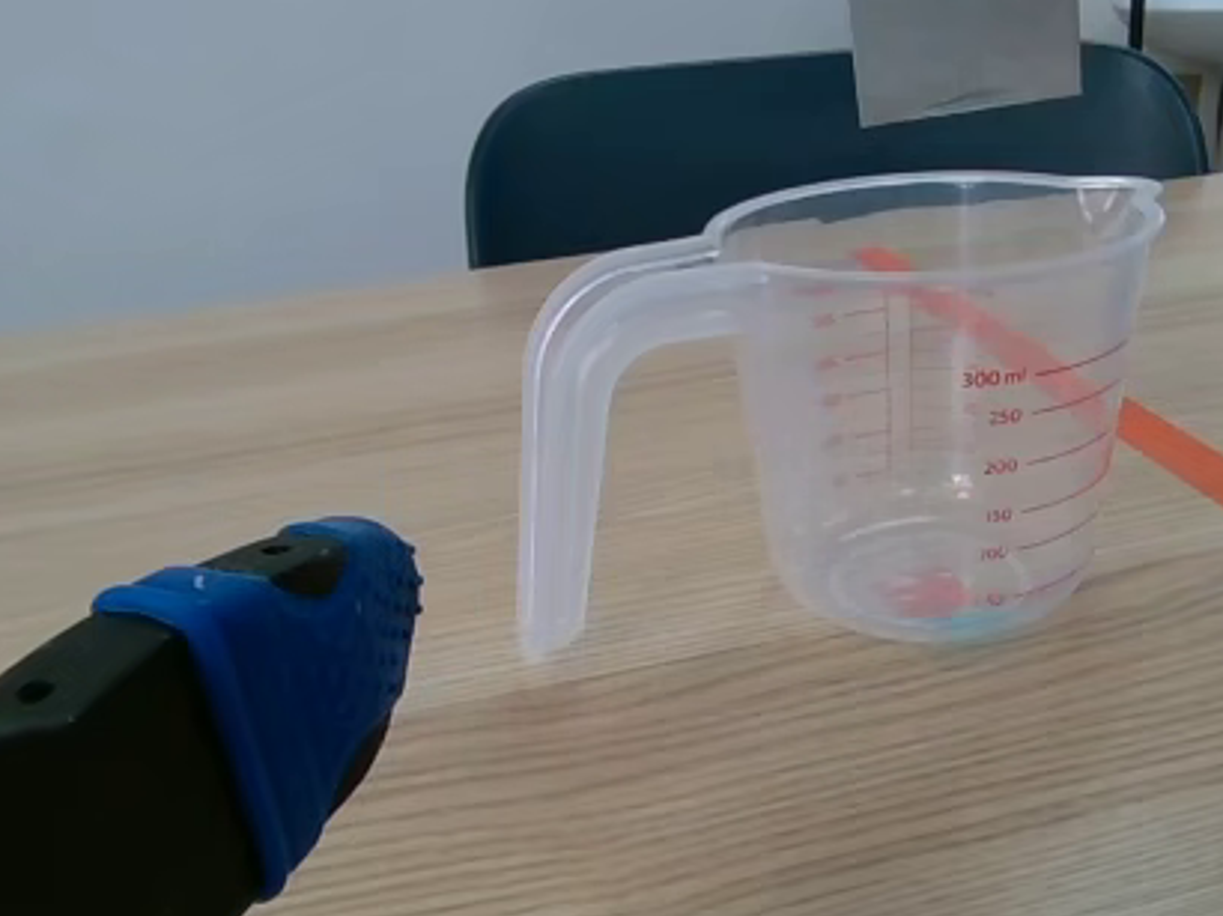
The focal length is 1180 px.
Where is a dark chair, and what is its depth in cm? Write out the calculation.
Pixel: (791, 138)
Edges: (467, 179), (1179, 86)
Apparent size = sqrt((1179 - 467)**2 + (179 - 86)**2) = 718 px
True size ~ 42.1 cm
Depth = focal length * true size / apparent size = 1180 * 42.1 / 718 = 69.2 cm
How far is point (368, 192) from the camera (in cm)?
105.3
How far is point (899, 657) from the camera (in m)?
0.260
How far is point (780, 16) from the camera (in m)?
1.321
